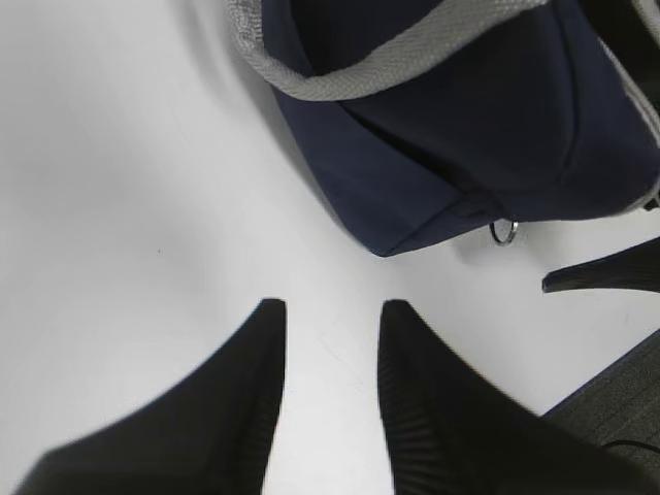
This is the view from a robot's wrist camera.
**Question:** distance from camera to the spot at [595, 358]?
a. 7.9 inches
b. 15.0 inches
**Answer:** b.

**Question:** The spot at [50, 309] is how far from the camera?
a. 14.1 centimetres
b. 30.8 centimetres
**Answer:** b.

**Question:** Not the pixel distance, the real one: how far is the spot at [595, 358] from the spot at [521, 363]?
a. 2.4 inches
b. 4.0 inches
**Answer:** a.

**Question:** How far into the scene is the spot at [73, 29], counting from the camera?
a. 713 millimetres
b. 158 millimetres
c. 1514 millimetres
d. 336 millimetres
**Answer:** d.

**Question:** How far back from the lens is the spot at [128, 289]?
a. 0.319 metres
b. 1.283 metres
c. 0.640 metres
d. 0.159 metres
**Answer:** a.

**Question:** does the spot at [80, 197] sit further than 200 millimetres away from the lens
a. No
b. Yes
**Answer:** b.

